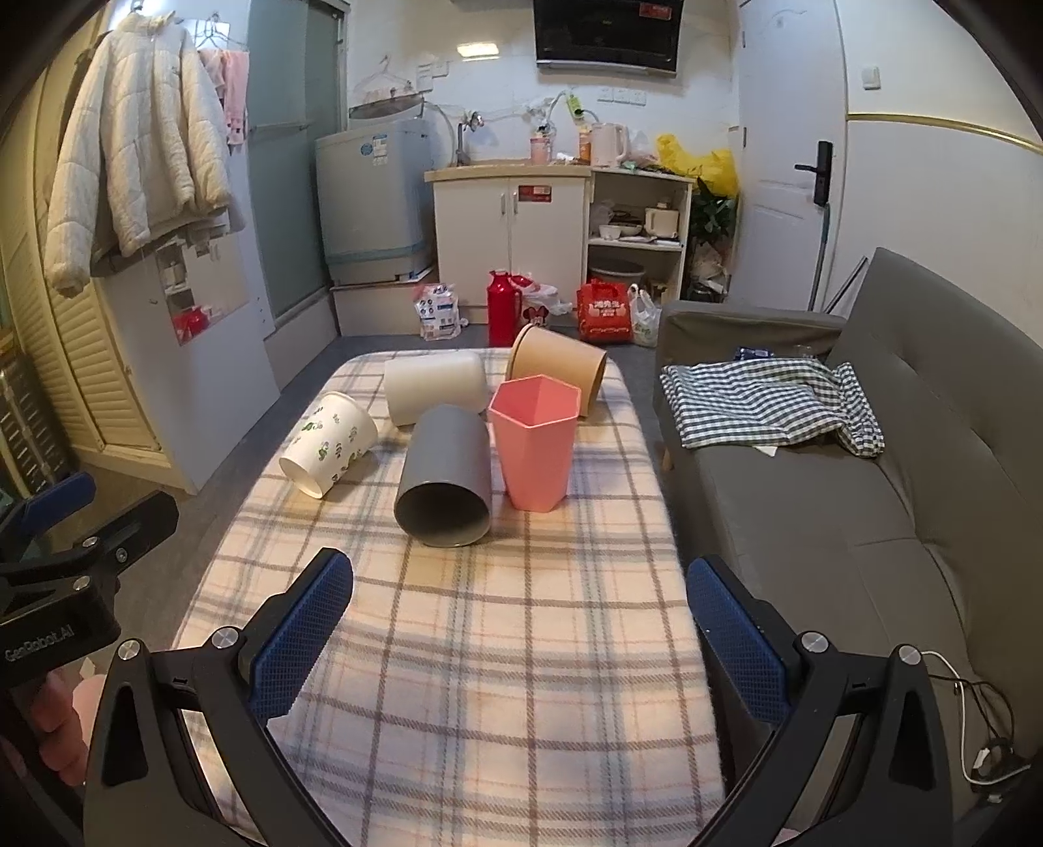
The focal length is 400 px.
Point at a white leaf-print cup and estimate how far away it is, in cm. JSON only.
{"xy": [330, 444], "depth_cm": 32.3}
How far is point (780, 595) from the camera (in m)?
0.452
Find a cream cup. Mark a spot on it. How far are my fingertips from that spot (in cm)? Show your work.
Where the fingertips would meet: pixel (525, 548), depth ≈ 12.9 cm
Cream cup: pixel (434, 388), depth ≈ 39.2 cm
Forward = object depth − fingertip depth = 39.2 − 12.9 = 26.3 cm
Right of the fingertips ≈ -8.8 cm
Down from the fingertips ≈ -8.5 cm
Distance = √(forward² + right² + down²) = √(26.3² + (-8.8)² + (-8.5)²) = 29.0 cm
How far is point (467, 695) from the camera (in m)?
0.207
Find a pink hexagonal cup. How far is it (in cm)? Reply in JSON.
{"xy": [535, 450], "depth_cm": 27.9}
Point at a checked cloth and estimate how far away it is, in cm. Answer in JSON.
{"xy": [770, 404], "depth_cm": 74.5}
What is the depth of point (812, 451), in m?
0.681
